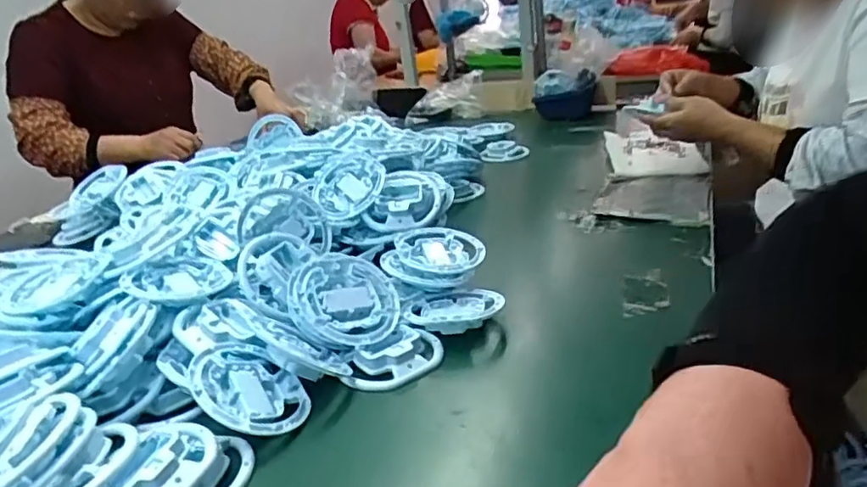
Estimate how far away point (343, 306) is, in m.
0.609
